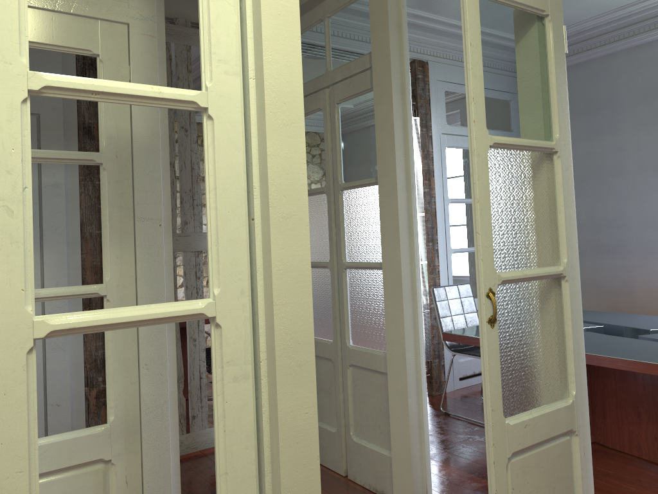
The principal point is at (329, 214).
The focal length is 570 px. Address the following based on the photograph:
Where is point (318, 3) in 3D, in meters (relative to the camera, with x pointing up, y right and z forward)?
(1.22, -0.06, 3.27)

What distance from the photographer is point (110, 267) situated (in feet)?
6.19

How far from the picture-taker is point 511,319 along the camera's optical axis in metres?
1.80

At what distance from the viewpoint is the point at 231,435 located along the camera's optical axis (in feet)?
3.87

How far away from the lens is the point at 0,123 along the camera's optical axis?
3.20 ft

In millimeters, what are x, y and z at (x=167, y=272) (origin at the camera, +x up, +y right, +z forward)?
(-200, -566, 1992)

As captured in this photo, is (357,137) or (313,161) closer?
(357,137)

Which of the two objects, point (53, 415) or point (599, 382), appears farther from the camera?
point (599, 382)

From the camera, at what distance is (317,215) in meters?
3.35

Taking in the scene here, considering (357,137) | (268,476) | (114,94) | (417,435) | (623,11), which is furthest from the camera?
(623,11)

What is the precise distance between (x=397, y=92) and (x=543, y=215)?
3.34 feet

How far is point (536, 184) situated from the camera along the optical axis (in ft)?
6.31

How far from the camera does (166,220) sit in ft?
6.56

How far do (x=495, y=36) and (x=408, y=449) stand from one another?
181 centimetres

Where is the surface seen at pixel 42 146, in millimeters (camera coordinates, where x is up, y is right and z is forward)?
(379, -1596, 3164)

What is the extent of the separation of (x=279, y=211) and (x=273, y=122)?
194 mm

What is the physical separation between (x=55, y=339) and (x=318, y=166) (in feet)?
5.76

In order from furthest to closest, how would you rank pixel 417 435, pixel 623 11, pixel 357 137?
pixel 623 11 → pixel 357 137 → pixel 417 435

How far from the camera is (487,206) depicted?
175cm

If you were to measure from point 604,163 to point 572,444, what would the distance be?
3556mm

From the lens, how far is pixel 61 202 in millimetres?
3204

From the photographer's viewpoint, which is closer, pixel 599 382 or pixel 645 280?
pixel 599 382

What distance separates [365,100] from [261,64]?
1773 millimetres
